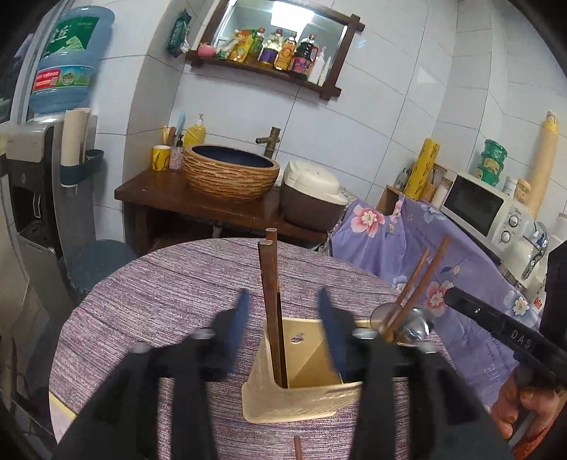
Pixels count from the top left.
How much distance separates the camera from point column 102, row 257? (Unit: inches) 24 in.
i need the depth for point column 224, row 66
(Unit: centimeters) 77 cm.
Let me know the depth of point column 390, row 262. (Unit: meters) 0.85 m.
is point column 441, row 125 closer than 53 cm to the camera No.
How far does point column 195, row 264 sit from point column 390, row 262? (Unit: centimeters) 77 cm.
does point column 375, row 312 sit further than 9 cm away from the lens Yes.
